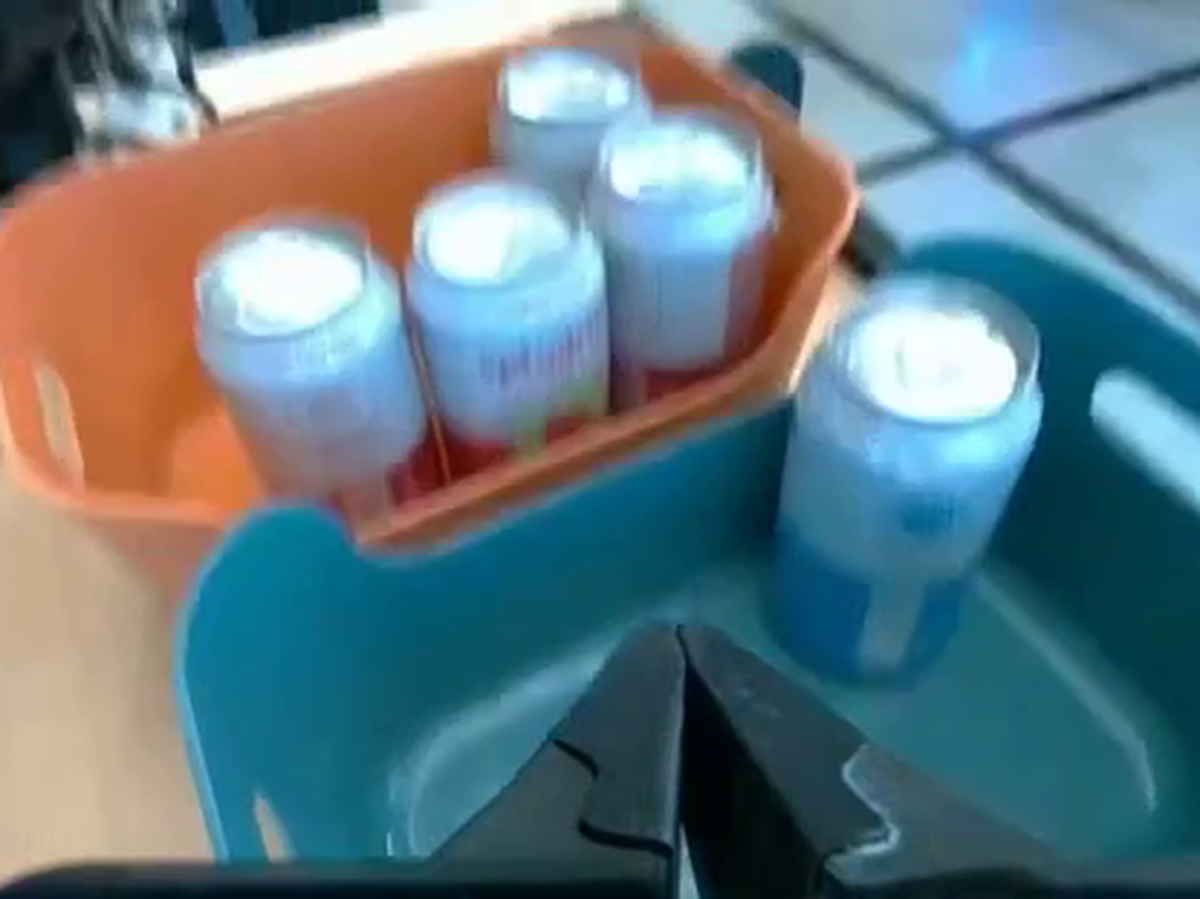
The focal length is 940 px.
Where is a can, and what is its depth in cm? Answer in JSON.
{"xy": [918, 406], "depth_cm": 24.9}
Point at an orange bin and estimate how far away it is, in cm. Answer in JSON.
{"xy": [120, 446], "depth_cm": 38.1}
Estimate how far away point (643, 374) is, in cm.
35.6
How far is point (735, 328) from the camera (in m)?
0.345
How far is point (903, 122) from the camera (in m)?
2.162
